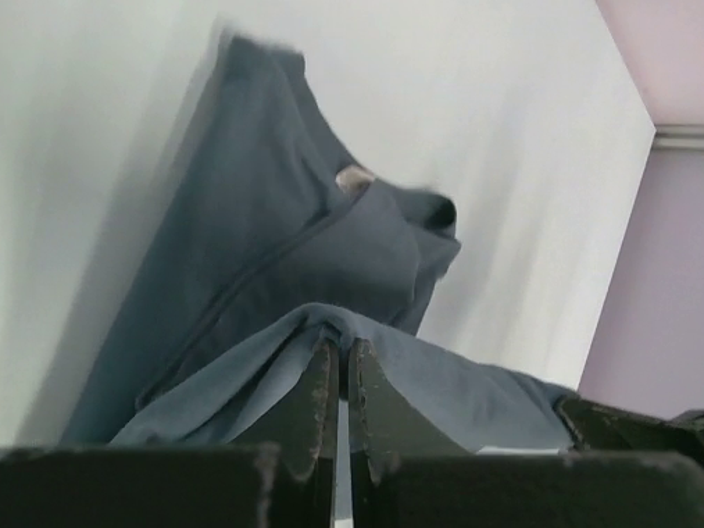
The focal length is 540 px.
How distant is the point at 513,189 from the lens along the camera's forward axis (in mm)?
484

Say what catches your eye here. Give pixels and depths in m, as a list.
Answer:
- grey cloth (304, 214): 0.303 m

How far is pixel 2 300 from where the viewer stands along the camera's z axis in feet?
0.685

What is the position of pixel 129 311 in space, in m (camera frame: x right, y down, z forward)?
(-0.100, 0.022, 0.243)

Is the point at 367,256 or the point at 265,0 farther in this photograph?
the point at 367,256

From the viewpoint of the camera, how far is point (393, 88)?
347 millimetres

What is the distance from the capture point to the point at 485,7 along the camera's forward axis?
0.401m

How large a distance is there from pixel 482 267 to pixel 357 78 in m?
0.217

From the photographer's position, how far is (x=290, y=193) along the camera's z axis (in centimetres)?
29.3

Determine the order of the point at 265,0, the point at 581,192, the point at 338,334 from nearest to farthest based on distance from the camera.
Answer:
1. the point at 338,334
2. the point at 265,0
3. the point at 581,192

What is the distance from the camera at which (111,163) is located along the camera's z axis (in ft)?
0.754

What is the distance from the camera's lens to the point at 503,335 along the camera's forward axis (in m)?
0.528

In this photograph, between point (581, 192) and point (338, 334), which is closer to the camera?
point (338, 334)

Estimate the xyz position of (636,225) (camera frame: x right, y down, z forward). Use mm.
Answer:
(400, -53, 762)

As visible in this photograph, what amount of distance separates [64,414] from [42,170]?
10.5cm

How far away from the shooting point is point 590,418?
0.313m

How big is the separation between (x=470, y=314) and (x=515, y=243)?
0.089m

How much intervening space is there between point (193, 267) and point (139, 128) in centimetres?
6.8
